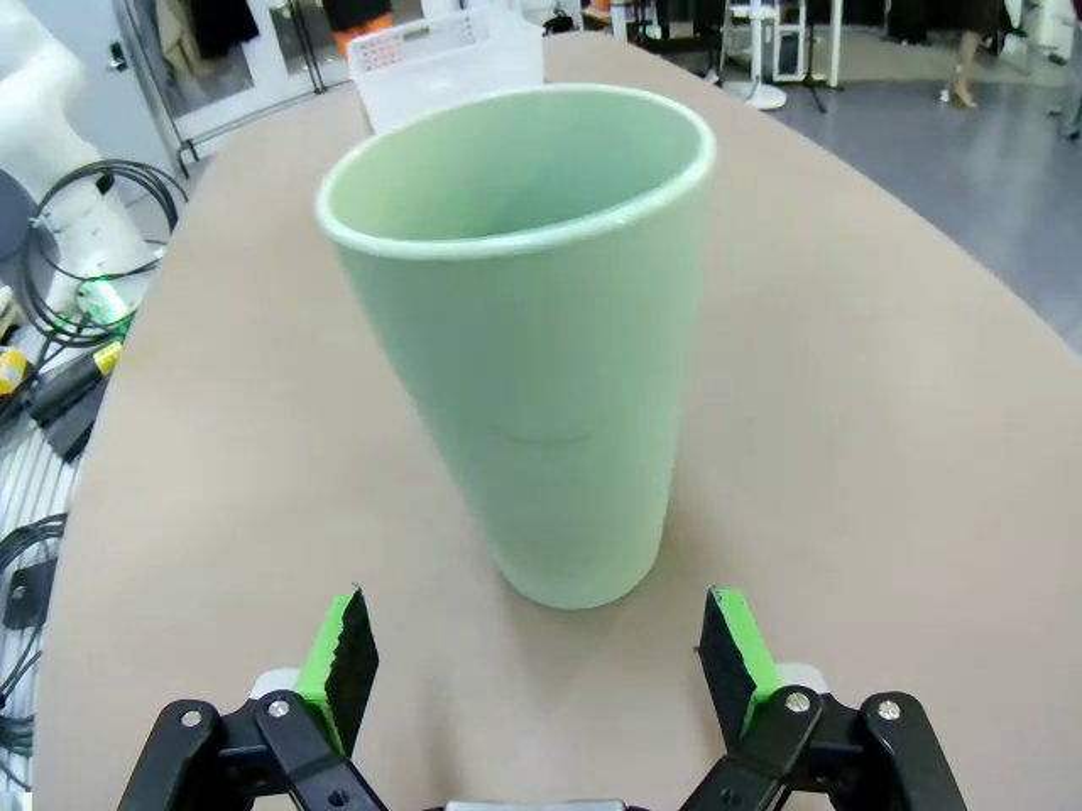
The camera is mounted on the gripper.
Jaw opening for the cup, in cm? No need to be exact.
7
